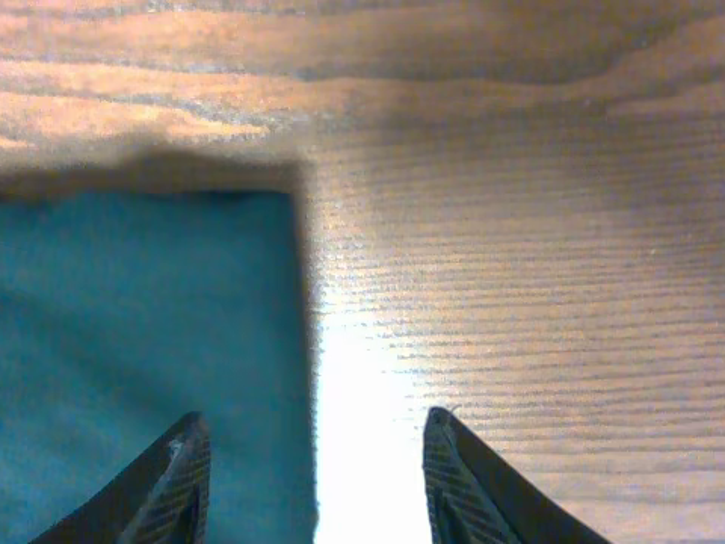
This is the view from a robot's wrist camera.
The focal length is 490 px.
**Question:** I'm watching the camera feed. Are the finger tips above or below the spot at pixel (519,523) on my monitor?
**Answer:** In the image, the finger tips are above the spot at pixel (519,523).

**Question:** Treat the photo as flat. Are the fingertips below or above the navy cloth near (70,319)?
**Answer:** The fingertips appear below the navy cloth near (70,319) in the photo.

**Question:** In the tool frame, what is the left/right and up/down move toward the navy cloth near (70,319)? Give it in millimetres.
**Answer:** The sideways and vertical offset from the gripper's axis to the navy cloth near (70,319) is 106 mm left and 37 mm down.

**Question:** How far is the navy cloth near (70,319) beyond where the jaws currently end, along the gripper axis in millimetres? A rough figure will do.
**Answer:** For the fingertips to be even with the navy cloth near (70,319), the arm must advance 112 mm.

